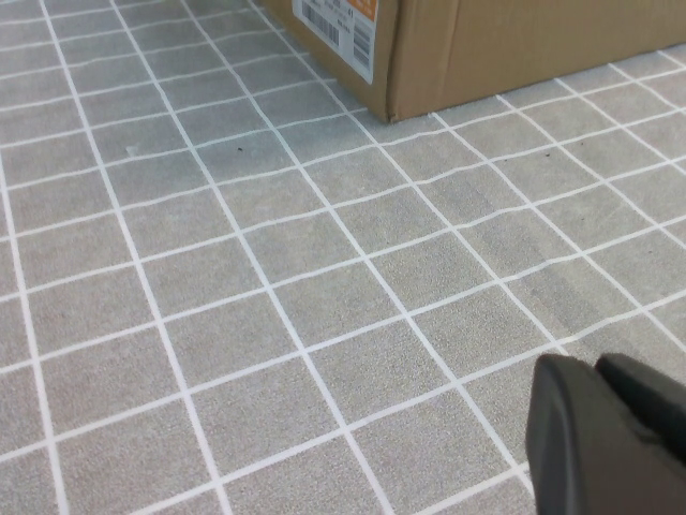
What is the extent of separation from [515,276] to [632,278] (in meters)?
0.05

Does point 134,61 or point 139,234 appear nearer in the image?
point 139,234

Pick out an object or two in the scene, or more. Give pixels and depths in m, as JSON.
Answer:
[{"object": "table", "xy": [215, 269], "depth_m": 0.295}, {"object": "box", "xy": [482, 44], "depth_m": 0.376}]

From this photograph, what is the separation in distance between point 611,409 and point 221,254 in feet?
0.77

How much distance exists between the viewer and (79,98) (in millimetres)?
394

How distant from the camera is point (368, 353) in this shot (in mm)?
264

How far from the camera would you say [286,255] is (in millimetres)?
303

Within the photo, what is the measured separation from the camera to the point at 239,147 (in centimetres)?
36.3

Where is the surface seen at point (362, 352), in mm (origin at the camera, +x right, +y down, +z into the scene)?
(10, 33, 264)

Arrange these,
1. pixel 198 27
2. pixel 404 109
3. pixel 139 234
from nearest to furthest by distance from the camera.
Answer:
pixel 139 234
pixel 404 109
pixel 198 27

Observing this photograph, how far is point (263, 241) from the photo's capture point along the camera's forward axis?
0.31 m

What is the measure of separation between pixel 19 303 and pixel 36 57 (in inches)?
8.76

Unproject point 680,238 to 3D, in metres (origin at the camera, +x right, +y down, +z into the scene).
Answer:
(0.166, -0.016, 0.319)

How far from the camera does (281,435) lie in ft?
0.78

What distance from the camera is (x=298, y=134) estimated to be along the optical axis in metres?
0.37

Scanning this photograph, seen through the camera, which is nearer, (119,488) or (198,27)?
(119,488)

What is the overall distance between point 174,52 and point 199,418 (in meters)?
0.29

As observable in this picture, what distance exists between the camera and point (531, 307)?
284 millimetres
